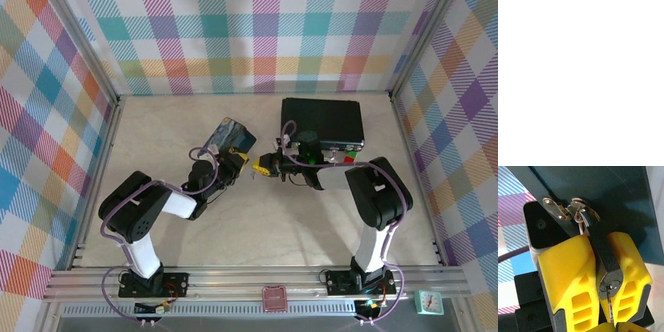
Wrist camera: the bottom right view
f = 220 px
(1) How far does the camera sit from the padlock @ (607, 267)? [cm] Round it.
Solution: around 10 cm
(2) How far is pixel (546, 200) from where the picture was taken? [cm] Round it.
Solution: around 13 cm
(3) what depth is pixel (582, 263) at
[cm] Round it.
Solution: around 10 cm
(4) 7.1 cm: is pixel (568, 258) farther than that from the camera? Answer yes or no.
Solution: yes
